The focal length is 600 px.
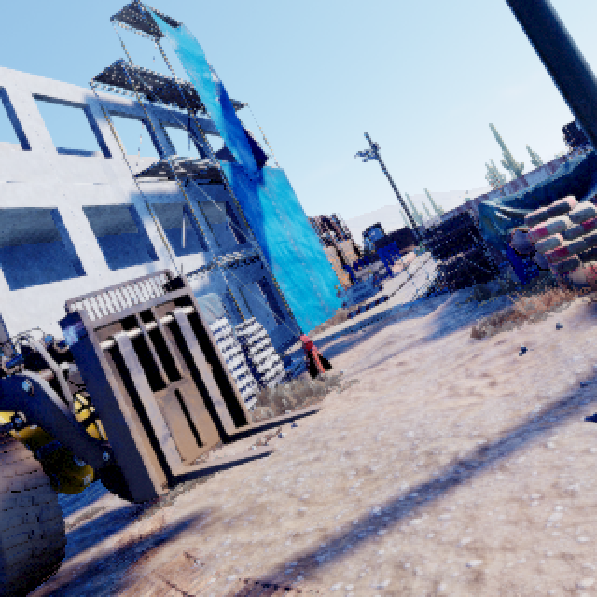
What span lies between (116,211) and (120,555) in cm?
1645

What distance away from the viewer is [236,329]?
14.0 metres

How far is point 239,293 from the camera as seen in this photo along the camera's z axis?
2458 centimetres

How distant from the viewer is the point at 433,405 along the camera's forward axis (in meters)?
7.69

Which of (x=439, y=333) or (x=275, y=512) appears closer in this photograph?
(x=275, y=512)

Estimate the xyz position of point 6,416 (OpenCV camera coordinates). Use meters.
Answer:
(-4.09, 1.62, 8.21)

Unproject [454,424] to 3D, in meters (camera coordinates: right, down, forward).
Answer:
(1.58, 1.26, 6.68)

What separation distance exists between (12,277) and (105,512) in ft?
38.5

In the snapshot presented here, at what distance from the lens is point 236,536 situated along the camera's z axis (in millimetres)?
6336

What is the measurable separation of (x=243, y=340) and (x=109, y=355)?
718 cm

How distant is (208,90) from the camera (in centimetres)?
2539

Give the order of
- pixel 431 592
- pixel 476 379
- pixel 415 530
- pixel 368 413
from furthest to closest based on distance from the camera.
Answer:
pixel 368 413 → pixel 476 379 → pixel 415 530 → pixel 431 592

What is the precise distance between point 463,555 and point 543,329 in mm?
4771

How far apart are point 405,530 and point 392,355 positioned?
296 inches

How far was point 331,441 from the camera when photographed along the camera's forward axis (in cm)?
820

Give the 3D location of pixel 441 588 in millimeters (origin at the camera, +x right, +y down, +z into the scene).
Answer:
(808, 1672, 3883)

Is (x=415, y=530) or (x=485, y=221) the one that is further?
(x=485, y=221)

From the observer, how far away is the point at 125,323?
7014 millimetres

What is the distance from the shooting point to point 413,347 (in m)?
11.8

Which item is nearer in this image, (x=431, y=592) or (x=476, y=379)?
(x=431, y=592)

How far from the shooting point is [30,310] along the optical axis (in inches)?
551

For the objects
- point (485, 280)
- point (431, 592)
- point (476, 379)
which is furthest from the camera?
point (485, 280)

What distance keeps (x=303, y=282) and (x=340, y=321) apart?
3474 millimetres
